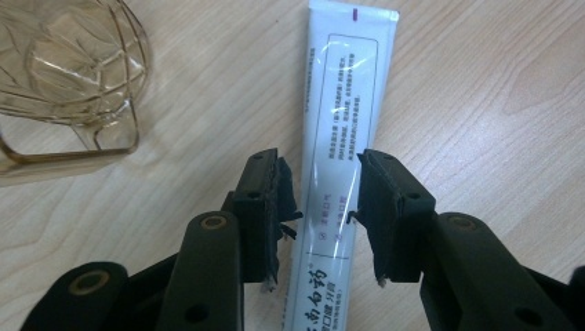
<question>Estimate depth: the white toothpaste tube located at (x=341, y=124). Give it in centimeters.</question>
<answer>13.6</answer>
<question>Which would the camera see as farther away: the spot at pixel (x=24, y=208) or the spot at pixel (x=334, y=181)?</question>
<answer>spot at pixel (x=24, y=208)</answer>
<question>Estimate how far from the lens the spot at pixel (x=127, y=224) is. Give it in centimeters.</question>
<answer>15.7</answer>
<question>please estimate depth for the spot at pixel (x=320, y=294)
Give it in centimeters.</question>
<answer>12.6</answer>
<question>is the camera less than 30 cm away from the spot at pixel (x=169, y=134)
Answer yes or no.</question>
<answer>yes</answer>
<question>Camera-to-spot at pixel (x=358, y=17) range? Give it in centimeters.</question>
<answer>14.9</answer>
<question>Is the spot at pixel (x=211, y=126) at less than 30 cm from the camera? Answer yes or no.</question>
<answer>yes</answer>
